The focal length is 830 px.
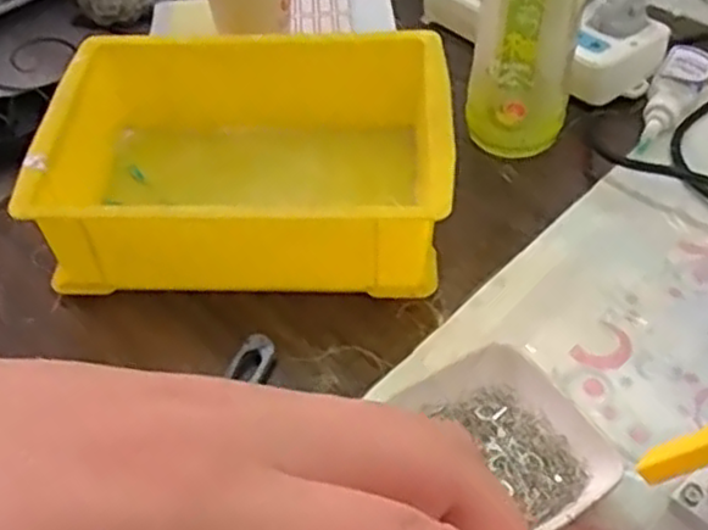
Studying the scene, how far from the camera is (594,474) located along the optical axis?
399mm

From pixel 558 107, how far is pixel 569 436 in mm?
238

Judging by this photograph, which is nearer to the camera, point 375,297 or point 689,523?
point 689,523

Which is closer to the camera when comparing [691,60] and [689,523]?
[689,523]

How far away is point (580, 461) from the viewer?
15.93 inches

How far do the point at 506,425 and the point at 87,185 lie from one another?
0.29 meters

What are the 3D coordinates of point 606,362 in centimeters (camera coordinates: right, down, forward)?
(13.6, 5.3, 45.7)

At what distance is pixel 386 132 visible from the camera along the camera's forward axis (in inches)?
22.96

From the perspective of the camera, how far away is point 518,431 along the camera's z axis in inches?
16.49

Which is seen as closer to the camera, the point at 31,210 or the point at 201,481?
the point at 201,481

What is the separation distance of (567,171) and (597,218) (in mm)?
54

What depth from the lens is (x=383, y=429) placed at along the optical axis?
0.14m

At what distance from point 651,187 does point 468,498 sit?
449 mm

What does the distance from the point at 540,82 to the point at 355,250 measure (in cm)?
17.5

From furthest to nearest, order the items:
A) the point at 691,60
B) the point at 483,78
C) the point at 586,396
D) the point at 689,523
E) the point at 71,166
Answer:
the point at 691,60
the point at 483,78
the point at 71,166
the point at 586,396
the point at 689,523

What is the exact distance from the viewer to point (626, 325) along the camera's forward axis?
474mm

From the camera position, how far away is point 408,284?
488 mm

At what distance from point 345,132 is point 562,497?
0.31m

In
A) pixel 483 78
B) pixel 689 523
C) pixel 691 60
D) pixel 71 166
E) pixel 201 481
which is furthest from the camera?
pixel 691 60

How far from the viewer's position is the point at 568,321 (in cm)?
47.5

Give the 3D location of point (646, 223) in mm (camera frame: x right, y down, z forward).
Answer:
(183, -25, 531)

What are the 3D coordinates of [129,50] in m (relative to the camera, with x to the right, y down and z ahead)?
(-0.150, -0.142, 0.549)

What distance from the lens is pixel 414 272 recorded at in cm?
48.2
